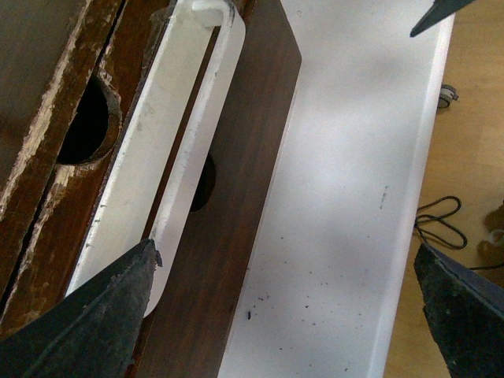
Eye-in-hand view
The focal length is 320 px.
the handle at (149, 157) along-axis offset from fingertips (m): 0.061
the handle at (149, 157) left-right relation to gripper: left
